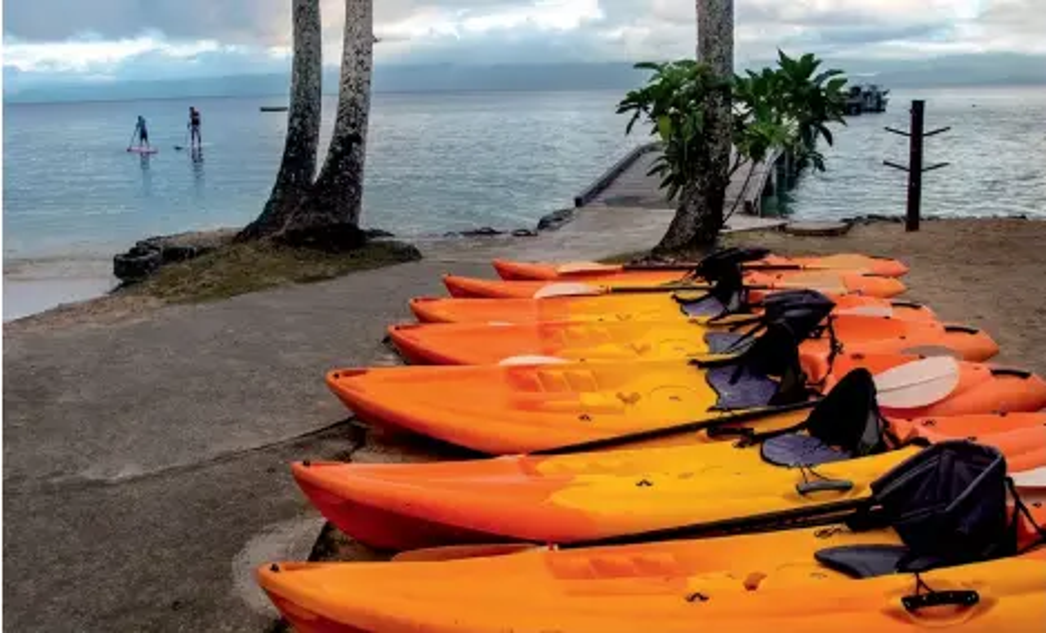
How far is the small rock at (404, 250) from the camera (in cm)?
1114.8
